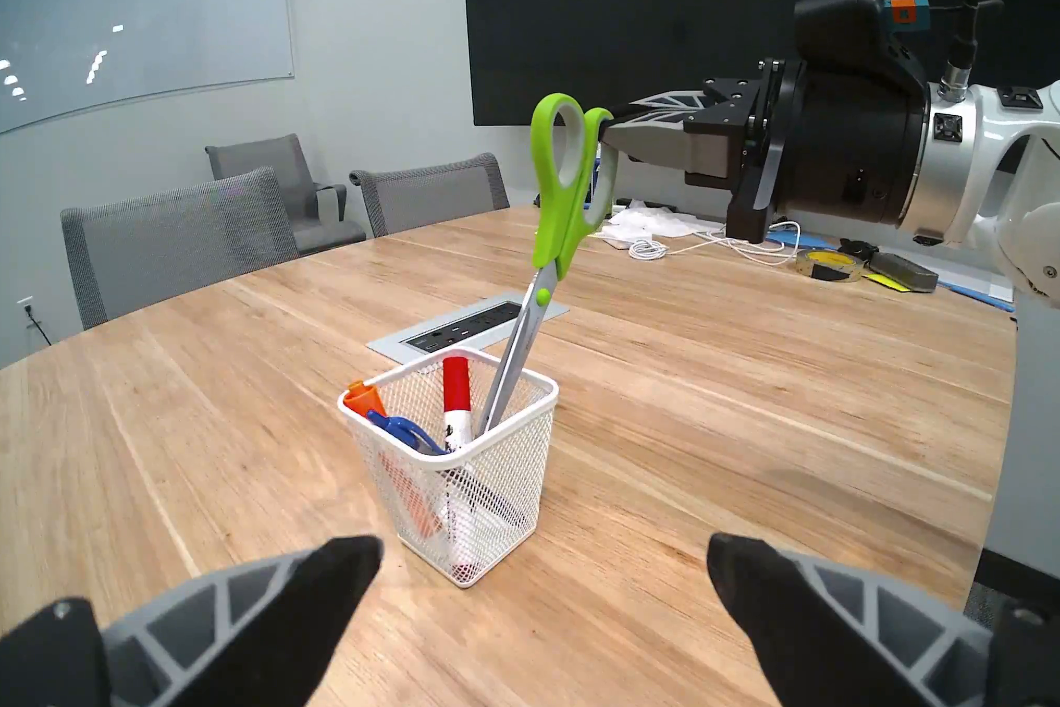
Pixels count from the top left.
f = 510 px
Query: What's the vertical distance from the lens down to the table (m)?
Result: About 0.251 m.
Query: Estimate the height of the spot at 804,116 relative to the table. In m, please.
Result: About 0.250 m.
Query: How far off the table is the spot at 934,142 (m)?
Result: About 0.246 m.
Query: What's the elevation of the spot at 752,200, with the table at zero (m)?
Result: About 0.213 m.
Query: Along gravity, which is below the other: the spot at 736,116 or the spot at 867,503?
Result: The spot at 867,503.
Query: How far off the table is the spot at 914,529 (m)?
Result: About 0.000 m.
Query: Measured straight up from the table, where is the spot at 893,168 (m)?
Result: About 0.231 m.
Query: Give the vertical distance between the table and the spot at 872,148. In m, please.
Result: About 0.239 m.
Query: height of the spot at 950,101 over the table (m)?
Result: About 0.265 m.
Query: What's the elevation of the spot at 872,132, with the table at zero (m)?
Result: About 0.246 m.
